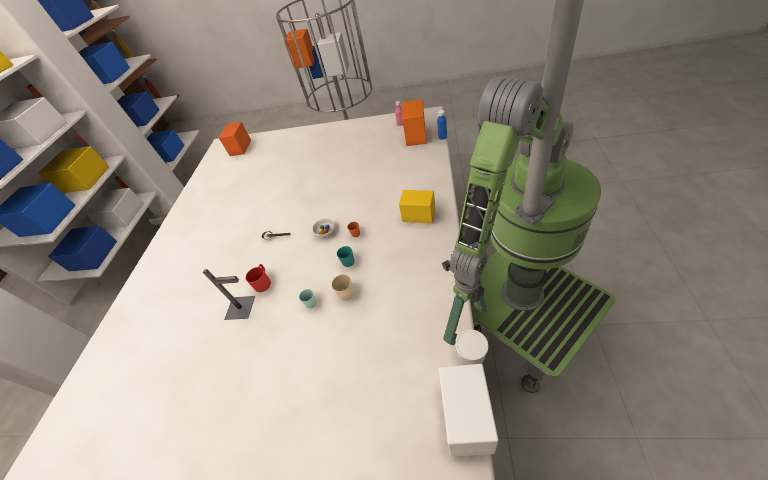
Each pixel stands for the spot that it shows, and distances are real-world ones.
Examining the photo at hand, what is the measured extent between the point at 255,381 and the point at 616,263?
2.278 m

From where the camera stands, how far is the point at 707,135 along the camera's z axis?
293.9 centimetres

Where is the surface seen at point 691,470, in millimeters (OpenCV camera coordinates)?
(1384, 1038, 1583)

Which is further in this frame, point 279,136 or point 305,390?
point 279,136

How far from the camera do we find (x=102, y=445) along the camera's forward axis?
133.7cm

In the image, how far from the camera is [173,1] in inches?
150.81

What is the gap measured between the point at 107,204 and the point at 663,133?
4714 mm

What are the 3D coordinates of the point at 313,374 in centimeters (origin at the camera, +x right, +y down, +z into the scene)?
(-27.5, 52.5, 137.2)

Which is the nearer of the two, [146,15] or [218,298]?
[218,298]

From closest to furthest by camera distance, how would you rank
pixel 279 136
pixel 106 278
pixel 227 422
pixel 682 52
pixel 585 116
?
pixel 227 422 < pixel 279 136 < pixel 106 278 < pixel 585 116 < pixel 682 52

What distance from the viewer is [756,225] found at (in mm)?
2319

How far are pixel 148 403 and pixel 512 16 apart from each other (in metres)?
4.555

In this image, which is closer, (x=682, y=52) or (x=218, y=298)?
(x=218, y=298)

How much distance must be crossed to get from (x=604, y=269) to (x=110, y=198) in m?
3.791

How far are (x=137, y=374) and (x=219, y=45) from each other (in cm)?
400.8

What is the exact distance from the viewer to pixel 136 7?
12.757 ft

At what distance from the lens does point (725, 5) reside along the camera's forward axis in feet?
12.024

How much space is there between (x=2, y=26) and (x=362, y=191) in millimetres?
2480

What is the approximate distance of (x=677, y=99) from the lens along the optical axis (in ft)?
10.887

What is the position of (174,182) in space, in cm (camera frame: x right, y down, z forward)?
(-200.7, -55.1, 336.9)

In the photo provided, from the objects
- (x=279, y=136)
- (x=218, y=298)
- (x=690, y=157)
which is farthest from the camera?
(x=690, y=157)

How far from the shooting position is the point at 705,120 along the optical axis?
10.047ft

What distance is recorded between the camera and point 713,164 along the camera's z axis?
107.20 inches
